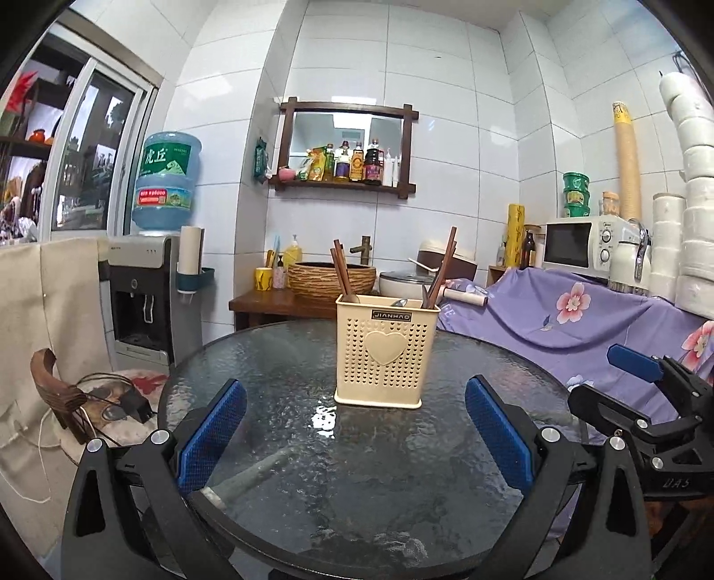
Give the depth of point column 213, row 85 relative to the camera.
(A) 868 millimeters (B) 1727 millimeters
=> (A) 868 millimeters
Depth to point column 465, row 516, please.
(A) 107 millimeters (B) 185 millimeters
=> (B) 185 millimeters
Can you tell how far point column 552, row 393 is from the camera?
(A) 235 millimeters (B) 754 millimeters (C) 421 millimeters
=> (C) 421 millimeters
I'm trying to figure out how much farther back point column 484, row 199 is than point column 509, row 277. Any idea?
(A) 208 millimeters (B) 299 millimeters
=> (A) 208 millimeters
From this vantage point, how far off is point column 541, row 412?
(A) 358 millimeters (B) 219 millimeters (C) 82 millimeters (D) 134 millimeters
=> (A) 358 millimeters
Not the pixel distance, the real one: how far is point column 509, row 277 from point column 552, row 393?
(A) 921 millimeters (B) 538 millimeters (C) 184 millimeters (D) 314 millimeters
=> (A) 921 millimeters
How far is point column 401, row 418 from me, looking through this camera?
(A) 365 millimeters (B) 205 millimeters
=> (A) 365 millimeters
